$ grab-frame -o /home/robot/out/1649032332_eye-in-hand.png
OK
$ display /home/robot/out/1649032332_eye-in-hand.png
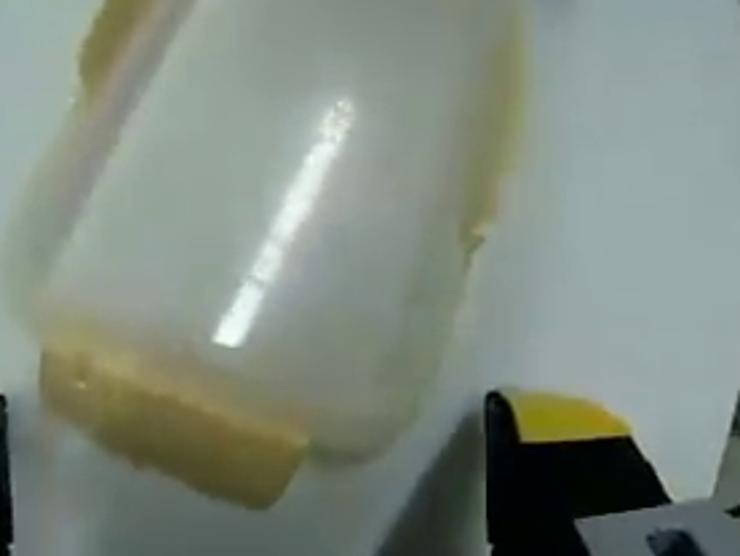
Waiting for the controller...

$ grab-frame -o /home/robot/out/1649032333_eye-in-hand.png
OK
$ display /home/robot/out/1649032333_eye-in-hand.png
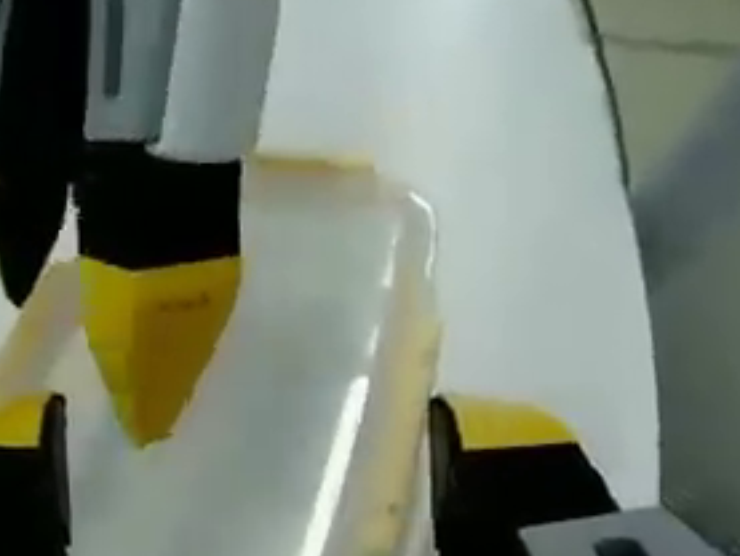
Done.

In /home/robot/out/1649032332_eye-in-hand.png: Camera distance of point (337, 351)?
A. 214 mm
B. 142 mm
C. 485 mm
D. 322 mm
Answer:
B.
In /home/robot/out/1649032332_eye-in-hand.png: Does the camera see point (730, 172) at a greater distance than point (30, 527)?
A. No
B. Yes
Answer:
B.
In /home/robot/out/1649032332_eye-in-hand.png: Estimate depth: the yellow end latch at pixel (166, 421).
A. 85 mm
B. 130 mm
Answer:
B.
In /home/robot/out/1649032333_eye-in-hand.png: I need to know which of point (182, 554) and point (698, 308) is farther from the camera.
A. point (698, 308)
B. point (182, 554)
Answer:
A.
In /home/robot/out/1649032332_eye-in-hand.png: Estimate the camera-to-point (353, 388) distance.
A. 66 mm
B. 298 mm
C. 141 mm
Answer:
C.
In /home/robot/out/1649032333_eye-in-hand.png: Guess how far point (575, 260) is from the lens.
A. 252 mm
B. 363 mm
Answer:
A.
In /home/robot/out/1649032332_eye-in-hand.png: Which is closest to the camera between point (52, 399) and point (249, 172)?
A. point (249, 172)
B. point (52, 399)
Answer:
B.
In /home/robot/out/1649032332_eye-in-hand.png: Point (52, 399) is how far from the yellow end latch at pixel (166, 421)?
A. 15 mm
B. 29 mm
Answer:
B.
